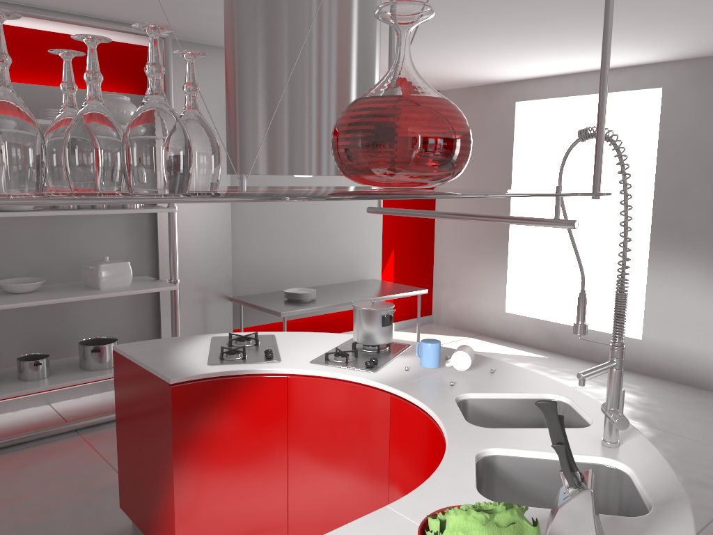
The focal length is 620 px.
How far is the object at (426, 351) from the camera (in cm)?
249.2
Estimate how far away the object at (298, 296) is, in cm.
490.7
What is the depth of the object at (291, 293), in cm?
490.4
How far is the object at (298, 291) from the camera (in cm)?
490.3
